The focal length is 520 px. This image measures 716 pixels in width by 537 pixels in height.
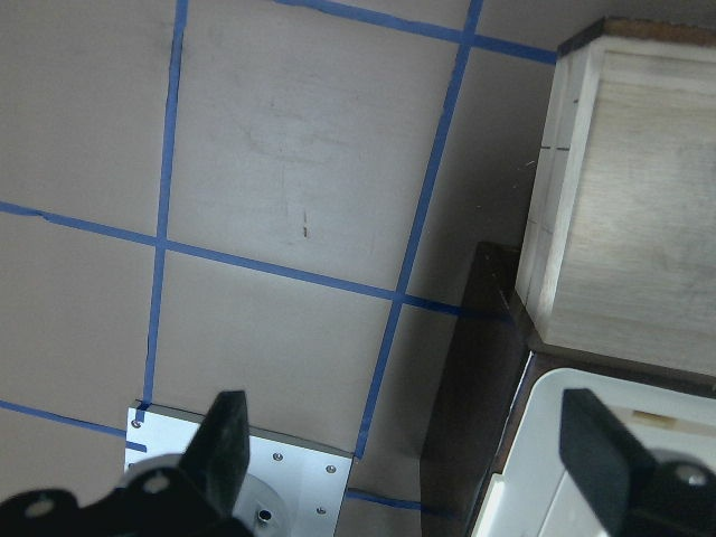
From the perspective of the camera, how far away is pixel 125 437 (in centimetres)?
59.4

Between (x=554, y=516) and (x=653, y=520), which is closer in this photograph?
(x=653, y=520)

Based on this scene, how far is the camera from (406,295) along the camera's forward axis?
50.7 cm

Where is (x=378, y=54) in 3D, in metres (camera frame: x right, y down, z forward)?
(0.010, -0.177, 0.435)

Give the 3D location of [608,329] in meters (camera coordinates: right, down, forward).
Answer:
(0.168, 0.043, 0.364)

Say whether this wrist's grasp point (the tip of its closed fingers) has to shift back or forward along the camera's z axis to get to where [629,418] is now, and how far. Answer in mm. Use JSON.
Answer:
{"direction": "forward", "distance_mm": 99}

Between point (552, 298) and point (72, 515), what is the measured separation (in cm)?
27.5

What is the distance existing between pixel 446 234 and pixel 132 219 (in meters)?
0.300

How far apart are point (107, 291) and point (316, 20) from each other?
334mm

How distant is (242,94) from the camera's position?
1.491 feet

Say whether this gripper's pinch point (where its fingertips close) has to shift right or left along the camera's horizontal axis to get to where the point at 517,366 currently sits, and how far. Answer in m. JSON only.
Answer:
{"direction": "right", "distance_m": 0.076}

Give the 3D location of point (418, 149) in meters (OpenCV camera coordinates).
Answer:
(0.046, -0.103, 0.459)

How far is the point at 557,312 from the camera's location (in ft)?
1.194

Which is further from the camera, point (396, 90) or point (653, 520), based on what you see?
point (396, 90)

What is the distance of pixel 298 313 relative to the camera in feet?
1.717

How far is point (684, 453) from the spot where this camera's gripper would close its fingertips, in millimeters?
183

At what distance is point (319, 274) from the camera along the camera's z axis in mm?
507

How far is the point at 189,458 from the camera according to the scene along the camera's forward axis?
0.110 m

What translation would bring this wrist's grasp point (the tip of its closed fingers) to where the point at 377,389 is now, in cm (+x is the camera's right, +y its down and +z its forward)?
(0.0, 9.0, 38.7)

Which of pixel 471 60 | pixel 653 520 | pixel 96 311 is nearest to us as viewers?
pixel 653 520

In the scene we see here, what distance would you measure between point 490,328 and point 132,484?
0.309m

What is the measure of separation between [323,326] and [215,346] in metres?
0.118

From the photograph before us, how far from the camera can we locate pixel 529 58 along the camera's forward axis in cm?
42.7

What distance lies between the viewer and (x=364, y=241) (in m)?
0.492

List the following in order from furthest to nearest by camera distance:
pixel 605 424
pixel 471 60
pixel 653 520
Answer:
pixel 471 60 > pixel 605 424 > pixel 653 520

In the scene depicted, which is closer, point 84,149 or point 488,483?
point 488,483

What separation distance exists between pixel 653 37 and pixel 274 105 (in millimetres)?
299
